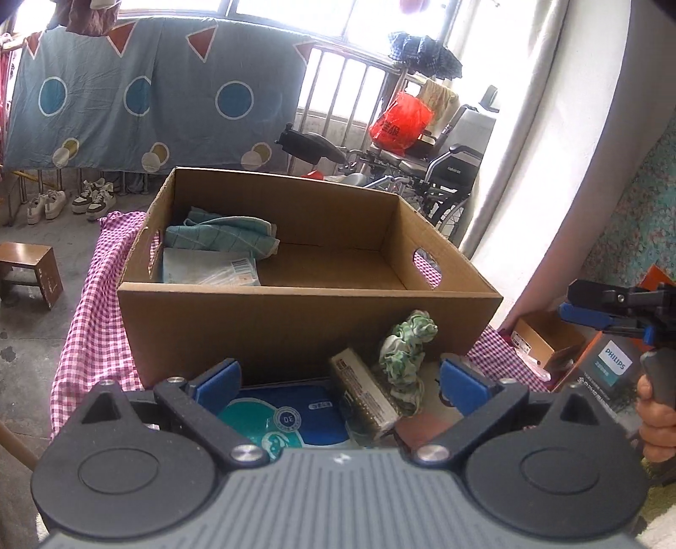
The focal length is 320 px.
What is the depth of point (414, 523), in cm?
3.8
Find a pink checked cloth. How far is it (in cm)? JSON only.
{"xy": [97, 353], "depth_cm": 24.3}
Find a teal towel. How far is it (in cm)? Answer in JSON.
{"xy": [203, 231], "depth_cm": 38.0}
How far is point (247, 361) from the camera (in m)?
0.26
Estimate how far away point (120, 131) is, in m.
1.21
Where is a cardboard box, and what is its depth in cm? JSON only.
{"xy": [341, 279], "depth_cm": 46.7}
